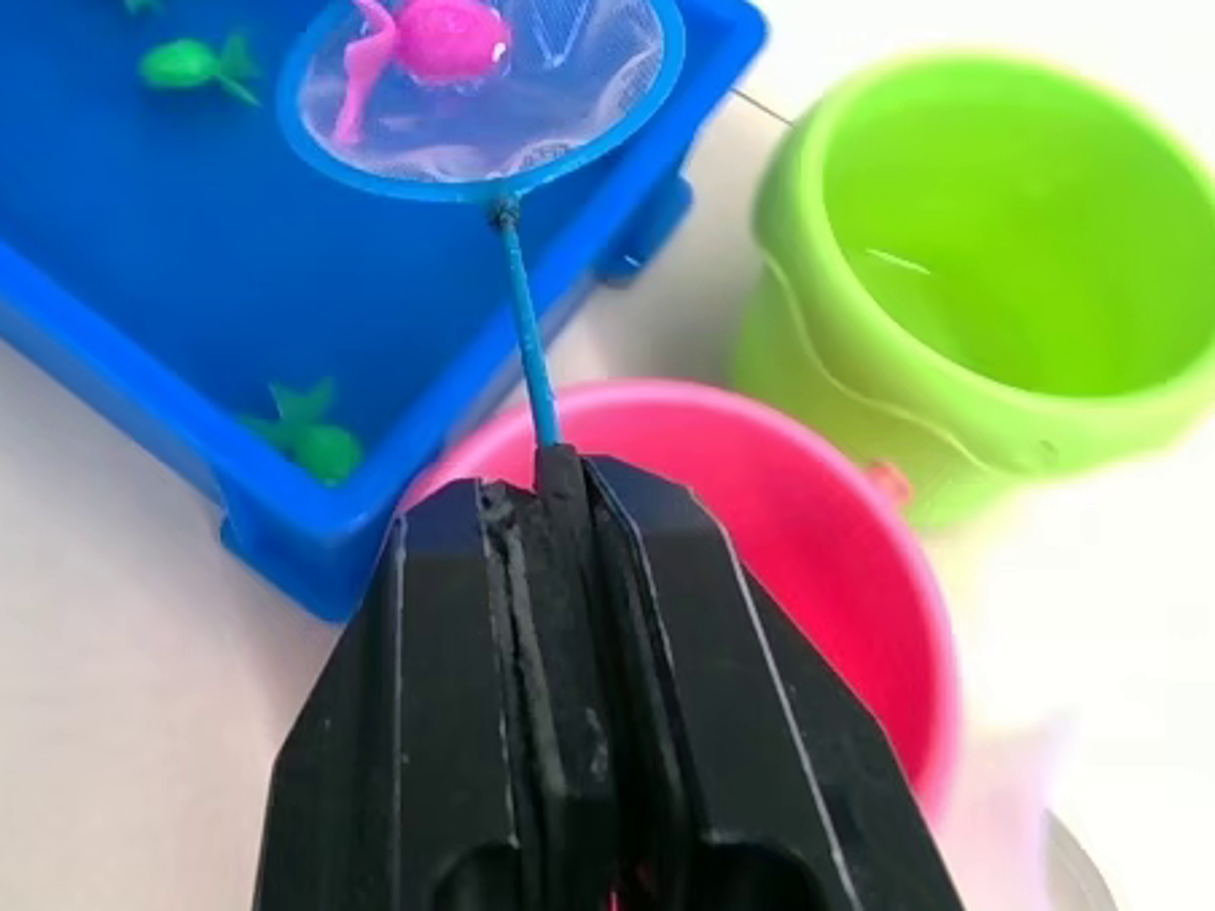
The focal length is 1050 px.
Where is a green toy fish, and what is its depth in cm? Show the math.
Position in the image: (184, 63)
Edges: (151, 52), (259, 71)
Span in the image = √((259 − 151)² + (71 − 52)²) = 110 px
True span ≈ 3.3 cm
Depth = focal length × true span / span in the image = 1050 × 3.3 / 110 = 31.5 cm
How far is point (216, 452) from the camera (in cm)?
21.3
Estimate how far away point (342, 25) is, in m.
0.208
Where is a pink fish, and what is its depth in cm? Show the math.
Position in the image: (444, 36)
Edges: (356, 41), (509, 37)
Span in the image = √((509 − 356)² + (41 − 37)²) = 153 px
True span ≈ 3.0 cm
Depth = focal length × true span / span in the image = 1050 × 3.0 / 153 = 20.6 cm
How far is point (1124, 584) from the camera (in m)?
0.290
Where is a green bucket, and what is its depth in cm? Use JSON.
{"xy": [1001, 299], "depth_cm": 30.2}
